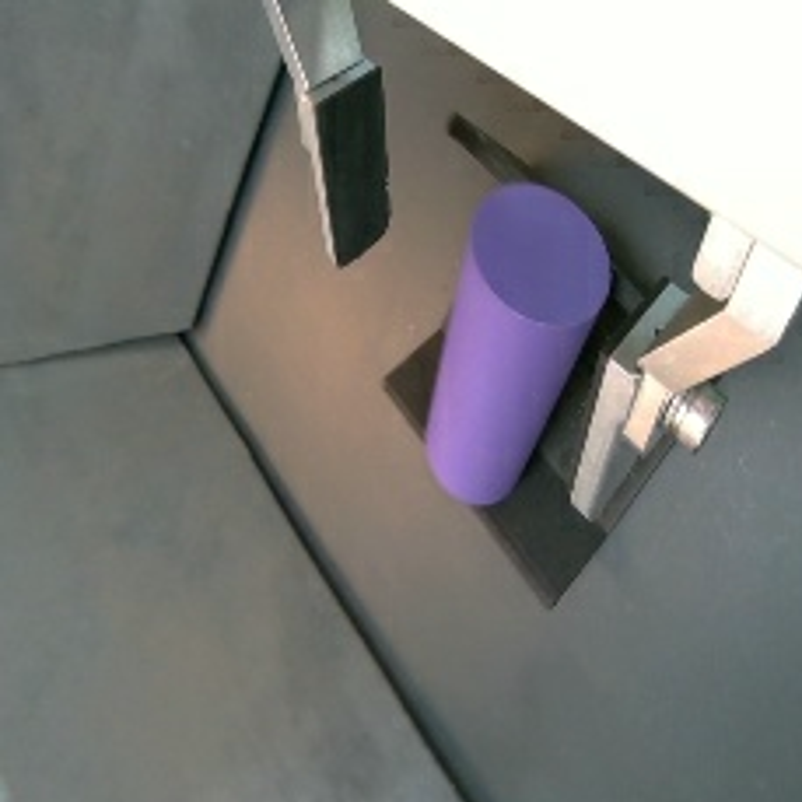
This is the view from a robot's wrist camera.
For my lab report, what is the width of the smooth purple cylinder? Answer in metres. 0.045
How far away from the viewer does the smooth purple cylinder sit? Answer in metres. 0.178
